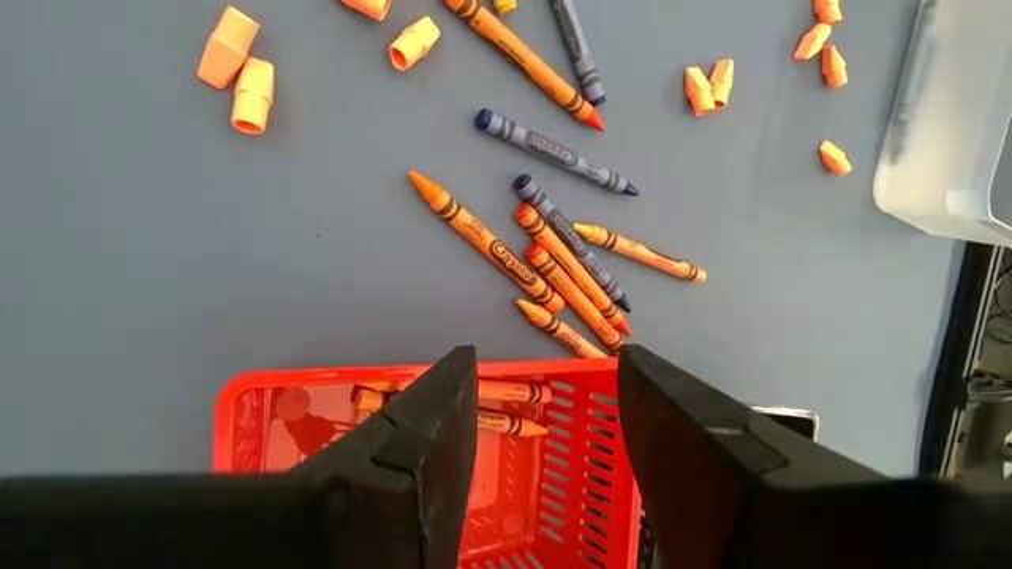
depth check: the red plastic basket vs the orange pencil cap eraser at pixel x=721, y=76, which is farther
Of the two, the red plastic basket and the orange pencil cap eraser at pixel x=721, y=76, the farther is the orange pencil cap eraser.

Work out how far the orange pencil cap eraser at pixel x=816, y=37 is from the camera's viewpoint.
Measured from the camera, the orange pencil cap eraser at pixel x=816, y=37 is 29.4 centimeters away.

